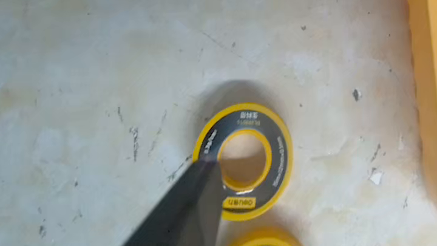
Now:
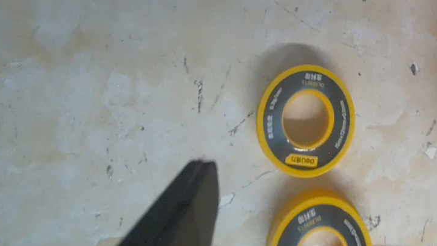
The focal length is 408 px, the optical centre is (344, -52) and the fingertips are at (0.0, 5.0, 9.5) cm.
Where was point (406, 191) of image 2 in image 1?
[352, 220]
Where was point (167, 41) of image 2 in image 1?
[99, 90]
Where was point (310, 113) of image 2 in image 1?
[249, 152]
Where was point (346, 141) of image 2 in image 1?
[285, 179]
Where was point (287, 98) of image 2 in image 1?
[223, 139]
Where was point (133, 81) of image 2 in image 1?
[64, 136]
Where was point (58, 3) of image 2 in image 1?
out of view
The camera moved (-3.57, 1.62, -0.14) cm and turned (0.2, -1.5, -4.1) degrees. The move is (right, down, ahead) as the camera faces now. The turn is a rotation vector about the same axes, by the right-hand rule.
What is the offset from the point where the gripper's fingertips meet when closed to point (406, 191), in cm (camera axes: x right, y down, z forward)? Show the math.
Same point in image 1: (352, 220)
Lens distortion: small
Corrected for the turn = (352, 220) rotated by (-0.2, 1.5, 4.1) degrees = (343, 222)
Parallax in x = 343 - 406 = -63 px
Pixels from centre = 343 - 344 = -1 px
Depth = (focal length * move right - pixels from centre * move ahead) / parallax = (408 * (-3.57) - (-1) * (-0.14)) / (-63) = (-1456.56 - 0.14) / (-63) = -1456.7 / (-63) = 23.1 cm
Right of the camera ≈ 3.6 cm
Down from the camera ≈ 12.9 cm
Offset = (right, down, depth) - fingertips = (3.6, 12.9, 23.1) - (0.0, 5.0, 9.5) = (3.6, 7.9, 13.6) cm
Is that point where the fingertips would close? no
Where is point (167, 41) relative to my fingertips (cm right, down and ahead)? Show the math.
Same point in image 1: (99, 90)
Lens distortion: small
Corrected for the turn = (99, 90) rotated by (-0.2, 1.5, 4.1) degrees = (104, 72)
Parallax in x = 104 - 167 = -63 px
Pixels from centre = 104 - 344 = -240 px
Depth = (focal length * move right - pixels from centre * move ahead) / parallax = (408 * (-3.57) - (-240) * (-0.14)) / (-63) = (-1456.56 - 33.6) / (-63) = -1490.16 / (-63) = 23.7 cm
Right of the camera ≈ -10.3 cm
Down from the camera ≈ 5.0 cm
Offset = (right, down, depth) - fingertips = (-10.3, 5.0, 23.7) - (0.0, 5.0, 9.5) = (-10.3, 0.0, 14.2) cm
Is that point where the fingertips would close? no
